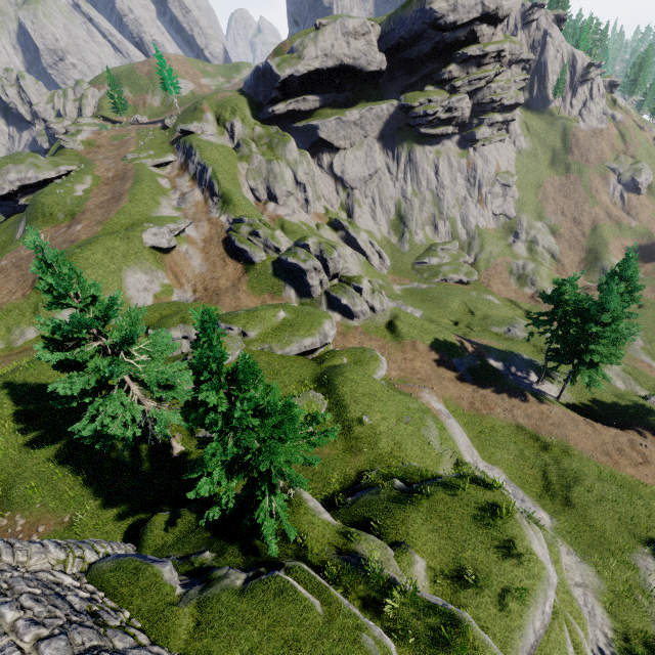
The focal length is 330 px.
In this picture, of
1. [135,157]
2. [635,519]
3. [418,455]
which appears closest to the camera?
[418,455]

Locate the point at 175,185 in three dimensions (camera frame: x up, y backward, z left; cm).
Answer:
(2163, -4997, 2319)

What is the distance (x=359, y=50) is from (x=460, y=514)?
7069 cm

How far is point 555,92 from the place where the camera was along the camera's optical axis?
70.3 meters

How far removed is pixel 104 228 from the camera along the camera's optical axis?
3906 centimetres

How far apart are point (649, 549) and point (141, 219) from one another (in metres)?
55.1

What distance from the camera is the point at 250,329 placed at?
25469 millimetres

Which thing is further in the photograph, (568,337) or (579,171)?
(579,171)

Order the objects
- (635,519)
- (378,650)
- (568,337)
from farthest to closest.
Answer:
(568,337) > (635,519) > (378,650)

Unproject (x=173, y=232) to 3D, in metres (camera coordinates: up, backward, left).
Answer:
(11.14, -38.53, 18.12)

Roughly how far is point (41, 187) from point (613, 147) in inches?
4303

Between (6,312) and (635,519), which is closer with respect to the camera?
(635,519)

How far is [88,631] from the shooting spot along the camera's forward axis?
22.5 ft

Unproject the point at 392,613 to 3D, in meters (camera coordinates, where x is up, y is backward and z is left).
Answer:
(-7.90, -9.05, -1.80)

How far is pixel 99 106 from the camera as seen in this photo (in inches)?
2852

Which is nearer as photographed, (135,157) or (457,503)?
(457,503)

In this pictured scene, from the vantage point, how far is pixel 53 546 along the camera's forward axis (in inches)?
392

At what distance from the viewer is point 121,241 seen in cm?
3600

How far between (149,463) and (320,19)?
75.1 meters

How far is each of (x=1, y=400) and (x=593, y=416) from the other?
48.8 metres

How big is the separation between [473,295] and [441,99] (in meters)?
36.4

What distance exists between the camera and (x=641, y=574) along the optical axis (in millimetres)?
18125

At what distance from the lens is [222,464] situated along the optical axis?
10.9 m
